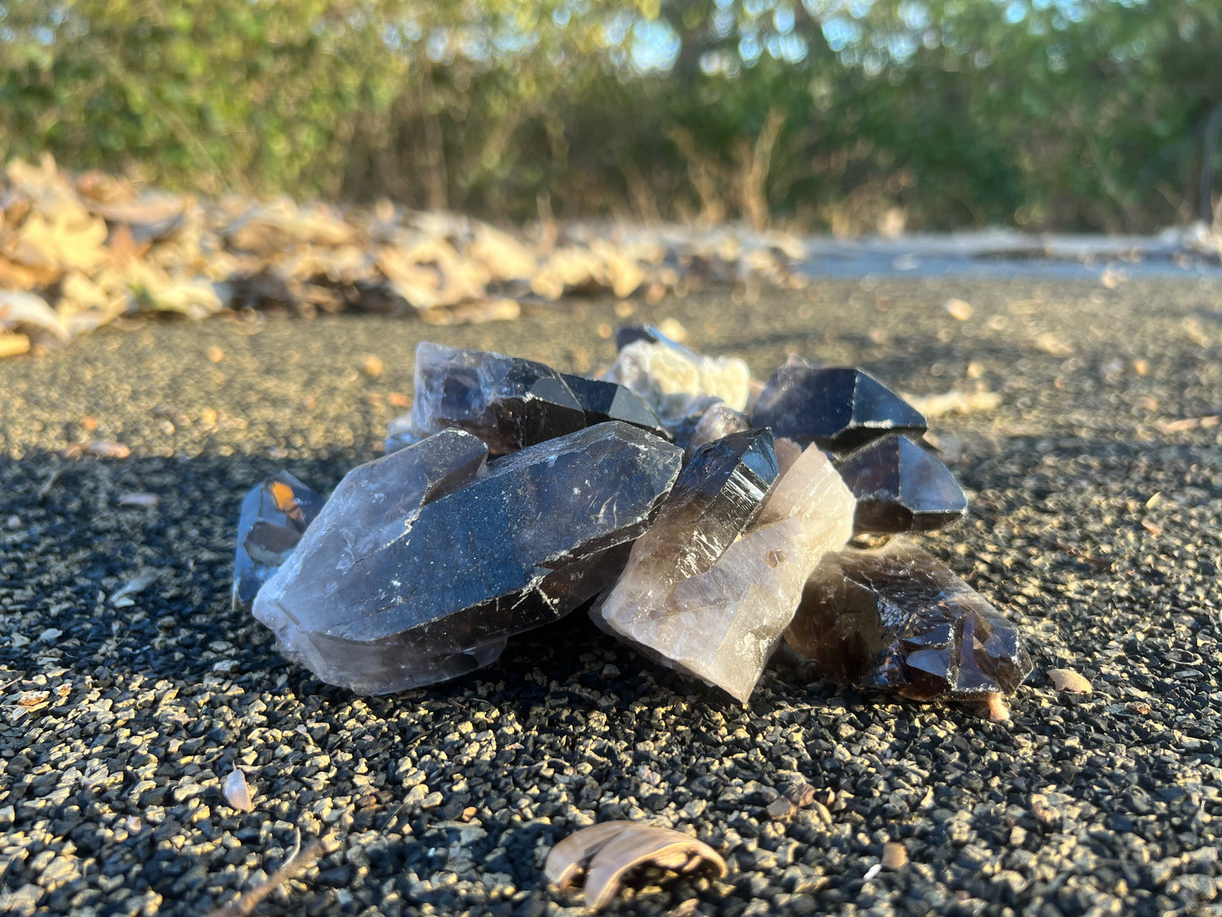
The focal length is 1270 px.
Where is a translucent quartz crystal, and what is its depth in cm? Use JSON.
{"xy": [460, 551], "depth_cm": 22.8}
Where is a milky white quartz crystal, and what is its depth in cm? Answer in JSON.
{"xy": [736, 582], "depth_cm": 23.3}
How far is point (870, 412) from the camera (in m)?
0.272
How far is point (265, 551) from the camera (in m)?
0.265
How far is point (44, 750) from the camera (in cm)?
21.7
